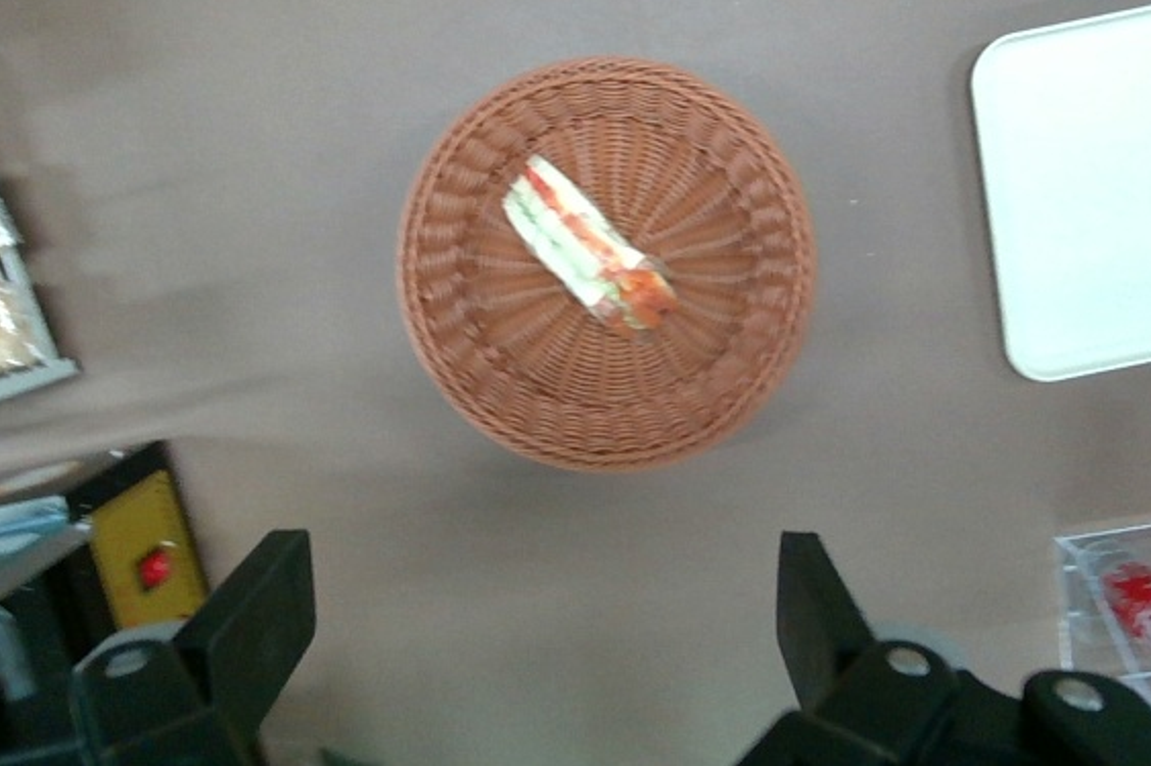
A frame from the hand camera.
Does a 50 centimeters opening suffice to grasp the round wicker basket across its width? (Y/N) Y
How far is the round wicker basket from where the picture was taken in centimetres? Roughly is fine. Leave out the unit. 59
